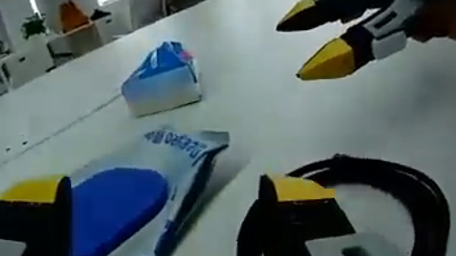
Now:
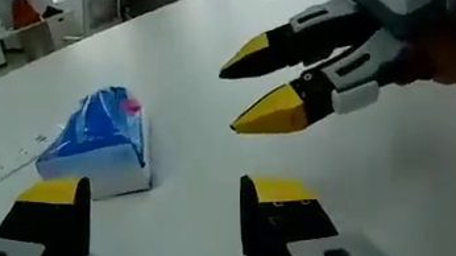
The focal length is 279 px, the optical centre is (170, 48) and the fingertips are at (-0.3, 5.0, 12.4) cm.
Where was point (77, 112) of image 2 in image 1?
[150, 56]
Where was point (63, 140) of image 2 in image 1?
[142, 68]
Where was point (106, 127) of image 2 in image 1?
[172, 59]
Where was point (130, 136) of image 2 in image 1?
[188, 63]
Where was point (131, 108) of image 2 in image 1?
[187, 57]
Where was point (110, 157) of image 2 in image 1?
[174, 78]
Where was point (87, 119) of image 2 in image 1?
[158, 56]
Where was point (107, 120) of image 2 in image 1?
[173, 55]
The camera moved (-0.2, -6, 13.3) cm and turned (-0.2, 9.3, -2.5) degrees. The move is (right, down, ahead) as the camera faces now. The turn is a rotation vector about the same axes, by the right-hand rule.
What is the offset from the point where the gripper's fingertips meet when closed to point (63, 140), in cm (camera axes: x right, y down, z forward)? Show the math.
Same point in image 1: (142, 68)
Lens distortion: too large to triangulate
Depth ≈ 24.4 cm
Right of the camera ≈ -10.3 cm
Down from the camera ≈ 8.8 cm
From the fingertips = (right, down, depth) − fingertips = (-10.3, 8.8, 24.4) − (-0.3, 5.0, 12.4) = (-10.0, 3.8, 12.0) cm
Between the fingers? no
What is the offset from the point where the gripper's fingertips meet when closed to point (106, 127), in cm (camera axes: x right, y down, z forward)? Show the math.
Same point in image 1: (172, 59)
Lens distortion: small
Corrected for the turn = (172, 59) rotated by (0.2, -9.3, 2.5) degrees = (126, 57)
Parallax in y = 57 − 127 = -70 px
Pixels from centre = 57 − 48 = 9 px
Depth = (focal length × move down − pixels from centre × move ahead) / parallax = (279 × (-6) − 9 × 13.3) / (-70) = (-1674 − 119.7) / (-70) = -1793.7 / (-70) = 25.6 cm
Right of the camera ≈ -6.2 cm
Down from the camera ≈ 7.6 cm
From the fingertips = (right, down, depth) − fingertips = (-6.2, 7.6, 25.6) − (-0.3, 5.0, 12.4) = (-5.9, 2.6, 13.2) cm
Between the fingers? no
